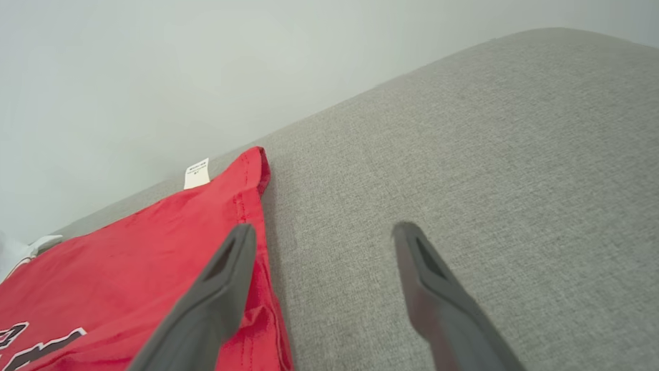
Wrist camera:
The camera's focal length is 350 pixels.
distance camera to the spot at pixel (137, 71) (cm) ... 47.0
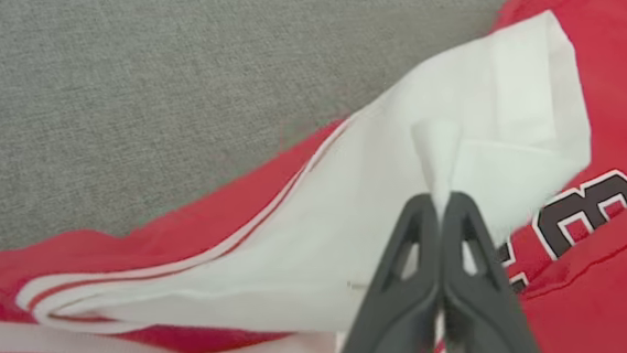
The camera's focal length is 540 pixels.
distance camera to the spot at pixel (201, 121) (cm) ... 19.7
